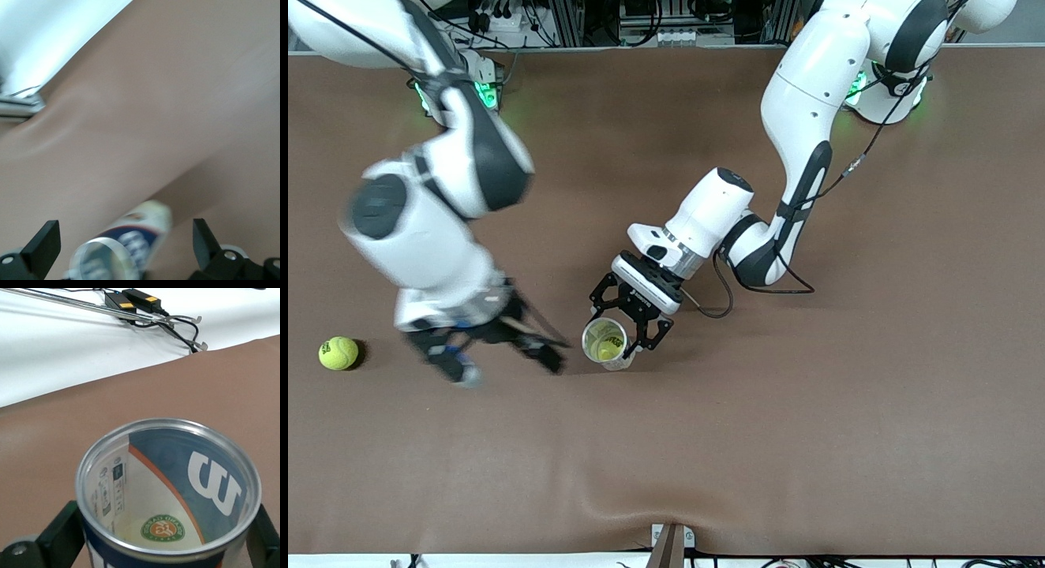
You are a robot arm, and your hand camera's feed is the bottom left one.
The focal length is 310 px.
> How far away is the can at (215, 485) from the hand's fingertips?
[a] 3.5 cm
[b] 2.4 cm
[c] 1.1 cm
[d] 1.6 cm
a
